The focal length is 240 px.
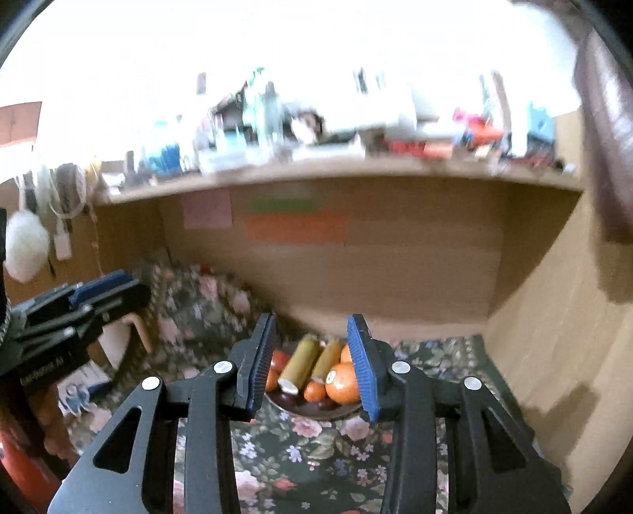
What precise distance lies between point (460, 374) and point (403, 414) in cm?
41.2

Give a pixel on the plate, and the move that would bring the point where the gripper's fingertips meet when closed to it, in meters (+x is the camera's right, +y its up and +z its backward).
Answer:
[317,413], offset (0.009, -0.180, -0.172)

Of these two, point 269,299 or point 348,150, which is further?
point 269,299

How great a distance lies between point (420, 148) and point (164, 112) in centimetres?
58.0

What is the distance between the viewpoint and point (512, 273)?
1.021 ft

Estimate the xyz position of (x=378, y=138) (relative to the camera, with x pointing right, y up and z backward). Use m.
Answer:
(0.062, 0.113, -0.196)

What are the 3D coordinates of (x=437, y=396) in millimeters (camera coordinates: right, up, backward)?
(41, -43, -62)

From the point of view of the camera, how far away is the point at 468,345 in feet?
1.282

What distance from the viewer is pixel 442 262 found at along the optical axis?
401 mm

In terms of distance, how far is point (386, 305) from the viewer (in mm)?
460

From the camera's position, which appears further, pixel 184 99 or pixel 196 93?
pixel 184 99

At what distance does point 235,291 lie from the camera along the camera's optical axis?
453 mm

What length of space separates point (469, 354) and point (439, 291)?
14.0 centimetres

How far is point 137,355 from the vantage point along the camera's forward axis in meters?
0.381

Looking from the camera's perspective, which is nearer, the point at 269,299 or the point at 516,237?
the point at 516,237

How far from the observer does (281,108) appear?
310mm

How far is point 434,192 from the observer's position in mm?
369

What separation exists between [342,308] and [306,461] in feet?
1.012
